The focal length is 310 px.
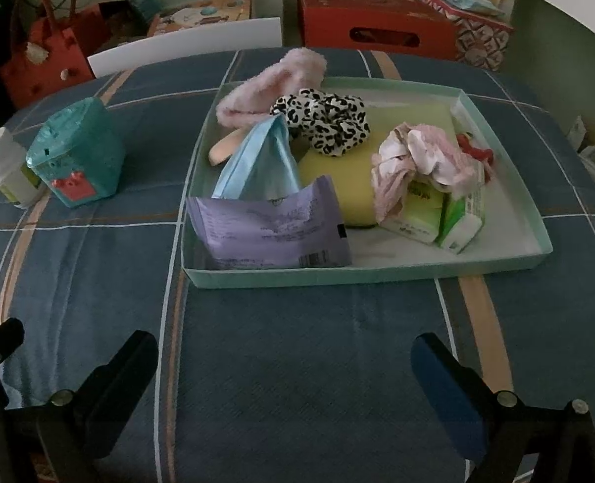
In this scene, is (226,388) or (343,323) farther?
(343,323)

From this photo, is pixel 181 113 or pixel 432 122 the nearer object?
pixel 432 122

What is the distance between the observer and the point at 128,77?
408 millimetres

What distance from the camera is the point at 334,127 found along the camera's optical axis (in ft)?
0.72

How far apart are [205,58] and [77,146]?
1.034 feet

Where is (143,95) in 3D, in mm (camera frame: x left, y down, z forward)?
(220, -214, 363)

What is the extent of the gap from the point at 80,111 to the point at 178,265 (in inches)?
7.03

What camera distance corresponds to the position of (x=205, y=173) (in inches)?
9.98

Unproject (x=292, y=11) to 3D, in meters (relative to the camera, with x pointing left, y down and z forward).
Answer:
(0.003, -0.619, 0.649)

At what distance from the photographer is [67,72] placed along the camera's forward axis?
45.0cm

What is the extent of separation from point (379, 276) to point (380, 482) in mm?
137

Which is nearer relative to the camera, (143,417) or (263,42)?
(143,417)

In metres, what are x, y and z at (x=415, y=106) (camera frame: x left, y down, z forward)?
(-0.136, -0.153, 0.303)

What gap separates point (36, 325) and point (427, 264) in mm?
320

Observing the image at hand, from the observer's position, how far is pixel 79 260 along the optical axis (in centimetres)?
22.2

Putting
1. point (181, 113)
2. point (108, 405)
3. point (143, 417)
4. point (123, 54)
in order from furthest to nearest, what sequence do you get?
point (123, 54), point (181, 113), point (143, 417), point (108, 405)

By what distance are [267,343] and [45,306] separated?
203 mm

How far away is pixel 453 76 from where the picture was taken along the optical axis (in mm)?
380

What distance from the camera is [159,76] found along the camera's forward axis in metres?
0.39

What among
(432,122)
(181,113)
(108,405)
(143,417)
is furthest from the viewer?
(181,113)

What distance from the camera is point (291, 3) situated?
626mm

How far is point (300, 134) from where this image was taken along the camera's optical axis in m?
0.23

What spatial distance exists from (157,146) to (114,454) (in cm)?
29.5
